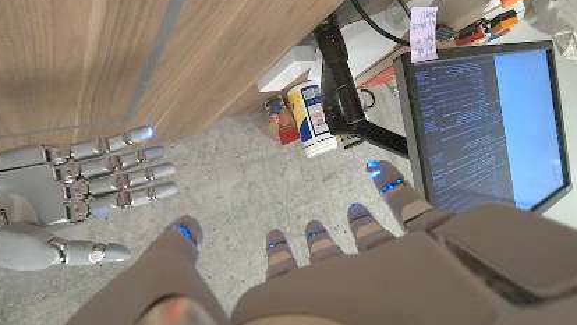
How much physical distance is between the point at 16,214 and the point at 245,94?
57.4 centimetres

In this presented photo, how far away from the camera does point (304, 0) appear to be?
0.455m

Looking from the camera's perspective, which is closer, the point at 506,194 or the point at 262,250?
the point at 506,194

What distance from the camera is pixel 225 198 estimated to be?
98.5cm

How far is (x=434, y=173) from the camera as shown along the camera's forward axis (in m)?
0.543

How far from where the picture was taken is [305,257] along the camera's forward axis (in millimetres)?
1134

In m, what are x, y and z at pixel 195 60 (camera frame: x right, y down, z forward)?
(-0.152, -0.151, 0.501)

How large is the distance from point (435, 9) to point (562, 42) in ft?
2.802

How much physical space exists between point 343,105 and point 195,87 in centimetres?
29.0

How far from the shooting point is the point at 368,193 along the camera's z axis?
1.460 m

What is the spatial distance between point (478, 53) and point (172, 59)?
0.593m

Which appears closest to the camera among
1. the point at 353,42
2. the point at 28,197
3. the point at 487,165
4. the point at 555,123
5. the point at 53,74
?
the point at 28,197

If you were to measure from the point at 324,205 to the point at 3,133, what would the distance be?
100.9cm

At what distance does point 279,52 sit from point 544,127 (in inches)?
27.86

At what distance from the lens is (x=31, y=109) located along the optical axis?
451 mm

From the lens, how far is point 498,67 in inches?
27.78

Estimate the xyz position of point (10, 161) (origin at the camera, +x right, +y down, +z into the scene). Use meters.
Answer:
(-0.316, -0.001, 0.333)

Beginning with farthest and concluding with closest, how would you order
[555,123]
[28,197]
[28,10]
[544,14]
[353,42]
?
[544,14], [555,123], [353,42], [28,197], [28,10]

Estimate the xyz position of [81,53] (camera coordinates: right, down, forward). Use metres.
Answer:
(-0.257, -0.123, 0.374)

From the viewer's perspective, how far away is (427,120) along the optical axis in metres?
0.544

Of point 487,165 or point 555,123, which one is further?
point 555,123

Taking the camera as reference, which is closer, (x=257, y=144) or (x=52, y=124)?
(x=52, y=124)

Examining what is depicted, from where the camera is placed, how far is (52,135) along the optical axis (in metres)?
0.568
